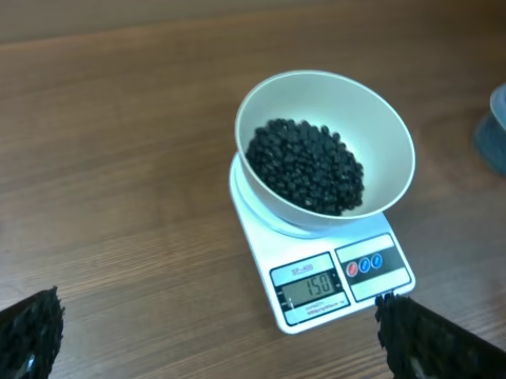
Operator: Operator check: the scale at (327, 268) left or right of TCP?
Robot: right
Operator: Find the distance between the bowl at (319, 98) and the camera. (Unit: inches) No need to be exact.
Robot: 15 inches
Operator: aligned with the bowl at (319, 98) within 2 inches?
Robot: no
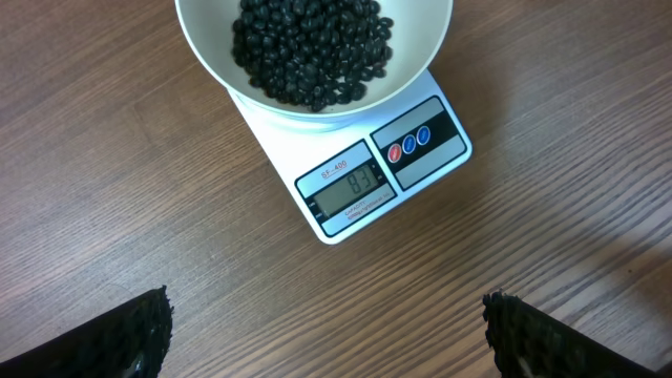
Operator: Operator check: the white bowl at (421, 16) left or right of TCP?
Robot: right
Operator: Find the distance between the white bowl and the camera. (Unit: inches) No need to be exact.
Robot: 9 inches
